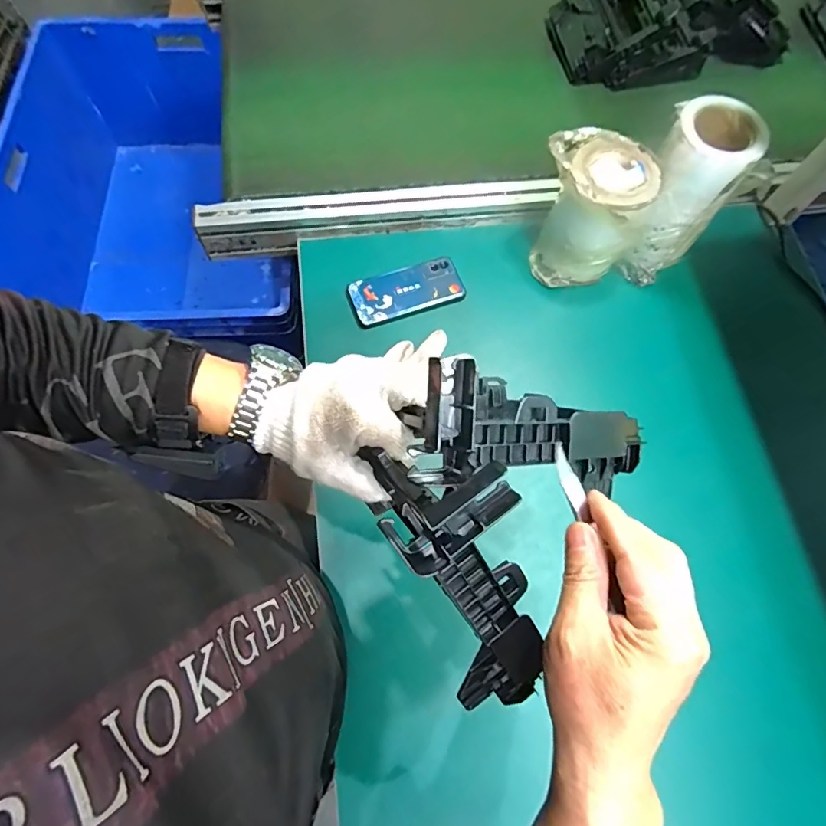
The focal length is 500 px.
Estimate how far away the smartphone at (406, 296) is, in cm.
73.5
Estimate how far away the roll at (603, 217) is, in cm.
71.3
